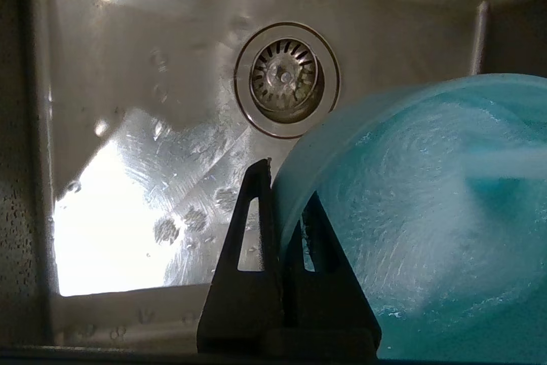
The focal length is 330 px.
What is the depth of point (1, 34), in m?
0.231
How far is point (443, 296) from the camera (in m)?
0.154
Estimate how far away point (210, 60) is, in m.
0.314
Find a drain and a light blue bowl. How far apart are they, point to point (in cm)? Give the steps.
Drain: pixel (285, 89), depth: about 34.1 cm
Light blue bowl: pixel (452, 237), depth: about 15.4 cm
Gap across the image: about 13.4 cm
Depth gap = 34.1 - 15.4 = 18.7 cm
Straight-line distance = sqrt(gap across the image^2 + depth gap^2) = sqrt(13.4^2 + 18.7^2) = 23.0 cm
